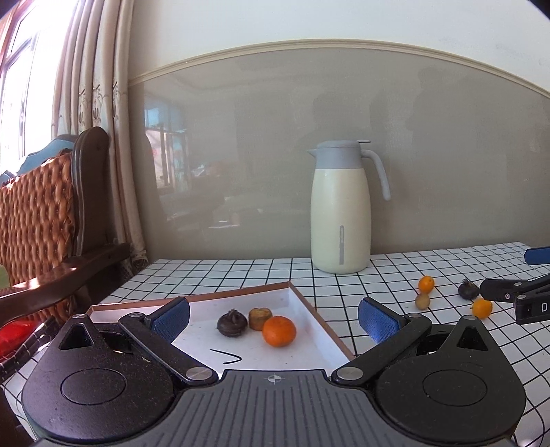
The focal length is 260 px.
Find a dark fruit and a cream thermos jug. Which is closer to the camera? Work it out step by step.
Dark fruit: at (232, 322), depth ≈ 33.5 cm
Cream thermos jug: at (342, 210), depth ≈ 49.4 cm
Depths: 33.5 < 49.4
Answer: dark fruit
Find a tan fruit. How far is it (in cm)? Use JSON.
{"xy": [422, 301], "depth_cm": 35.4}
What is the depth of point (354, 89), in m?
0.550
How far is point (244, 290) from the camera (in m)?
0.392
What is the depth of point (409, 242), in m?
0.631
